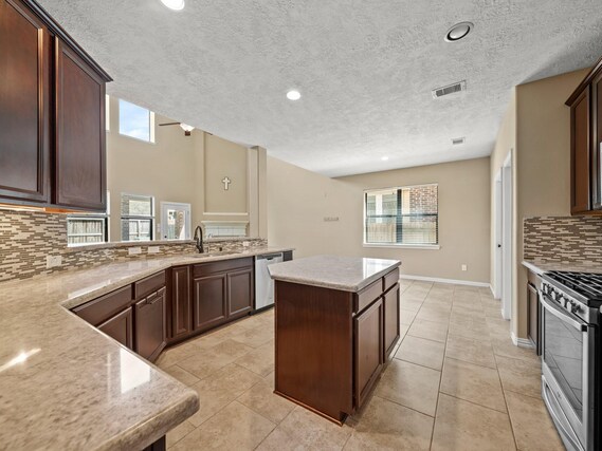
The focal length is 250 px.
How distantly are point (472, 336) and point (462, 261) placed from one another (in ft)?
8.63

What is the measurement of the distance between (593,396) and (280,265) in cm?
183

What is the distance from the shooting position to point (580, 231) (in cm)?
223

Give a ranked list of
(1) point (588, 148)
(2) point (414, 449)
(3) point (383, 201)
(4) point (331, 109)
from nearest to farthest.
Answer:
1. (2) point (414, 449)
2. (1) point (588, 148)
3. (4) point (331, 109)
4. (3) point (383, 201)

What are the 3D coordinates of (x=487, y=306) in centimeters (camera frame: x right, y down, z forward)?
(272, 119, 367)

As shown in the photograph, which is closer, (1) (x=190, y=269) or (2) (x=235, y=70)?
(2) (x=235, y=70)

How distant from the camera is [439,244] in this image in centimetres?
519

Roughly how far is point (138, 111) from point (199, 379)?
291 inches

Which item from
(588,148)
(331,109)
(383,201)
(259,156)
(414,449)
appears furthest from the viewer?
(383,201)

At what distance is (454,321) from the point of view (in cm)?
316

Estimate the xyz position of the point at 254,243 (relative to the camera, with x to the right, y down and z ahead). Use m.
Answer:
(-0.74, 0.29, 4.07)

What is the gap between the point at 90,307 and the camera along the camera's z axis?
1.42m

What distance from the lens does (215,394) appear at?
185 centimetres

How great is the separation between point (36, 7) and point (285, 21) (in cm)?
137

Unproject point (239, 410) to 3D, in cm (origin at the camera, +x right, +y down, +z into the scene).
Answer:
(-41, 123, 169)

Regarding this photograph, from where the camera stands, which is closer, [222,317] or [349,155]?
[222,317]

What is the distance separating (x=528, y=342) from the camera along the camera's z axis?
2415mm

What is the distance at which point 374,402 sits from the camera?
174 centimetres

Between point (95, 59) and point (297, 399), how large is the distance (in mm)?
3000

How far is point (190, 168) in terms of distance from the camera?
7811 millimetres

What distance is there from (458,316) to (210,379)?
311 centimetres

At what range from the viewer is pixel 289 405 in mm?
1738

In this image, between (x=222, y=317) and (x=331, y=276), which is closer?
(x=331, y=276)
